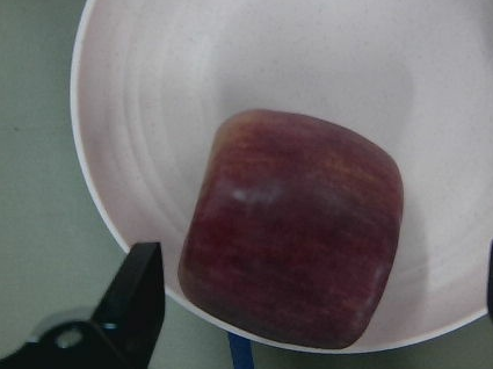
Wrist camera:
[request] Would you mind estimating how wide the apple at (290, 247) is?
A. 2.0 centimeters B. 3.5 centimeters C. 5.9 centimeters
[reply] C
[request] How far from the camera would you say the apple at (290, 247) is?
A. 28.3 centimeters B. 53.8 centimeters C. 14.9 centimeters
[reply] C
